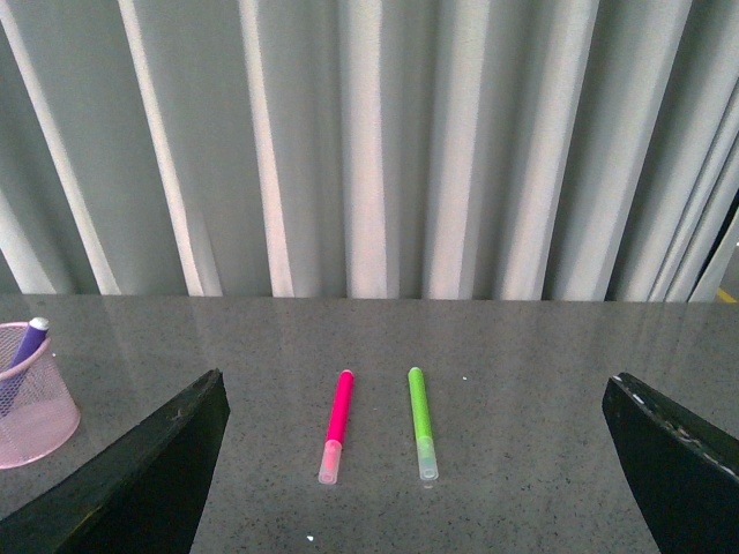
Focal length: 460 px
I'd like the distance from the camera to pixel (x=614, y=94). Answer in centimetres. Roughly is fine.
It's roughly 52 cm from the lens.
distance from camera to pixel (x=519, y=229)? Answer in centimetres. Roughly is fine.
Looks like 61 cm.
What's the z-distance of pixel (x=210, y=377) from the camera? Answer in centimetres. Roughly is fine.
It's about 10 cm away.
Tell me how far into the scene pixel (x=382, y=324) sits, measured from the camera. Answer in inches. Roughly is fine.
Somewhere near 24 in.
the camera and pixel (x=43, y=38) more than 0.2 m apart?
Yes.
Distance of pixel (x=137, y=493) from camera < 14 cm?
Yes.
